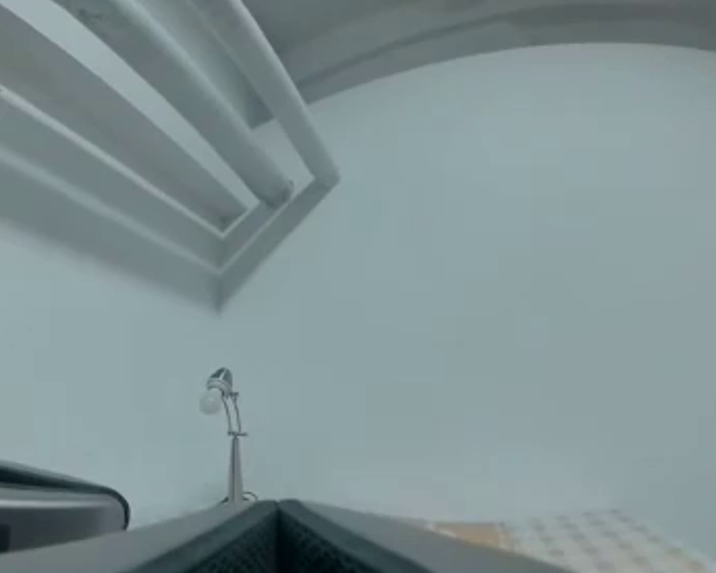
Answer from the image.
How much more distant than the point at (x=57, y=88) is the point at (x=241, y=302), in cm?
Around 52.5cm, I think.

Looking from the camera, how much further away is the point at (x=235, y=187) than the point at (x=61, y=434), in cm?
Looks like 77.9cm.

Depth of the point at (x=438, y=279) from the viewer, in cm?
Roughly 94.0cm from the viewpoint.

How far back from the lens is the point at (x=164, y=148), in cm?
The camera is 90.7cm from the point at (x=164, y=148).

